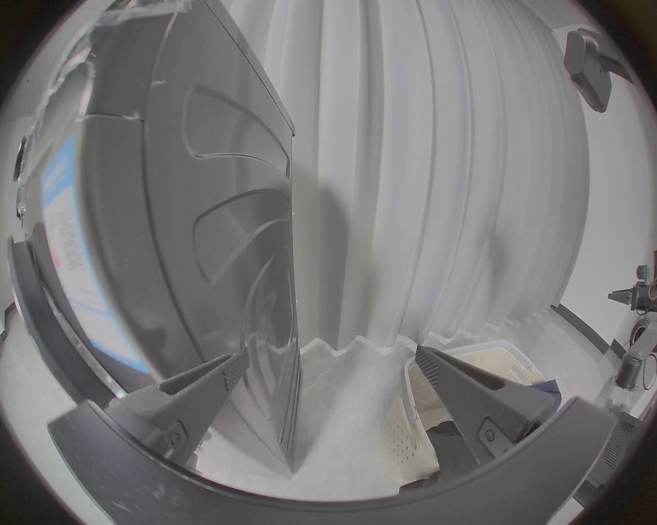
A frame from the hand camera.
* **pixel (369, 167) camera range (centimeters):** 52.1
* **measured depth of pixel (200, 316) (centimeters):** 9.5
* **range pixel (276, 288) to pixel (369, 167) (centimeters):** 47.4
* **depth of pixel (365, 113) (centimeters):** 43.3
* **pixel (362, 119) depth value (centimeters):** 43.5
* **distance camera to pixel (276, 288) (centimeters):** 27.4
